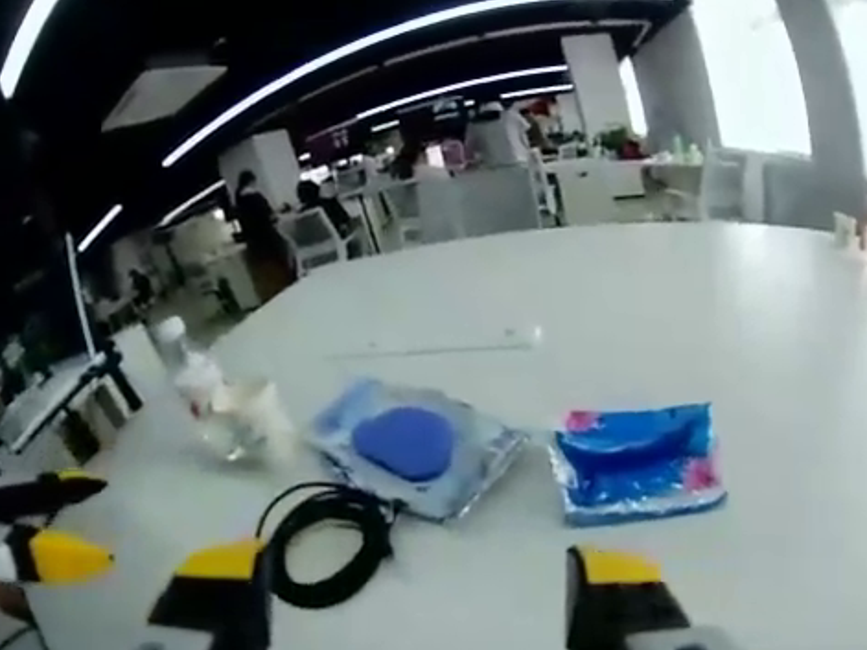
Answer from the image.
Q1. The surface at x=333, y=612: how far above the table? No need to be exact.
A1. 0.00 m

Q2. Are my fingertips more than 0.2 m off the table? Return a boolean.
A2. False

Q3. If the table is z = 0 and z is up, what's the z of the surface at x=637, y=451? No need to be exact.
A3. 0.02 m

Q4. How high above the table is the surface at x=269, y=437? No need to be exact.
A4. 0.04 m

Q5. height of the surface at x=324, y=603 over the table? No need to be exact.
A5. 0.00 m

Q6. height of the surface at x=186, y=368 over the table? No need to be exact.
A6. 0.13 m

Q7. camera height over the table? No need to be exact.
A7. 0.23 m

